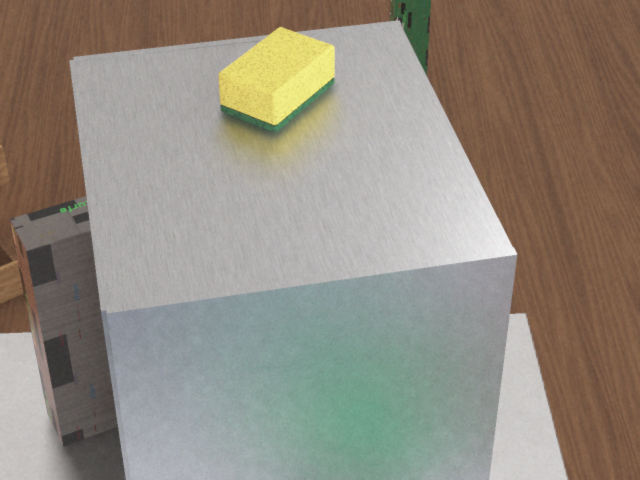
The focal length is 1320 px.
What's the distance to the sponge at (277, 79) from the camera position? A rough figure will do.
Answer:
The sponge at (277, 79) sits 103 cm from the camera.
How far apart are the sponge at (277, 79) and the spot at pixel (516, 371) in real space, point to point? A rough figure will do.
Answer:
The vector from the sponge at (277, 79) to the spot at pixel (516, 371) has a length of 62 cm.
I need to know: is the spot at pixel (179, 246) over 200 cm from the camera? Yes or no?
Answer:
no
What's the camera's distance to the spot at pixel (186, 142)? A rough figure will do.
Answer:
Relative to the camera, the spot at pixel (186, 142) sits at a depth of 103 cm.
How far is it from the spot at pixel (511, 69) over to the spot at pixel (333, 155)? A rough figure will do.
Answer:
The spot at pixel (511, 69) and the spot at pixel (333, 155) sit about 263 cm from each other.
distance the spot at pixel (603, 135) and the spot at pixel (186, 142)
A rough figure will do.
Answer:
Measured in 3D, the distance from the spot at pixel (603, 135) to the spot at pixel (186, 142) is 245 cm.
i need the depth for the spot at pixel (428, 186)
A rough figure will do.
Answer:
Looking through the camera, the spot at pixel (428, 186) is about 99 cm away.
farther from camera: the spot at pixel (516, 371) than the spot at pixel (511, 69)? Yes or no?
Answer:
no
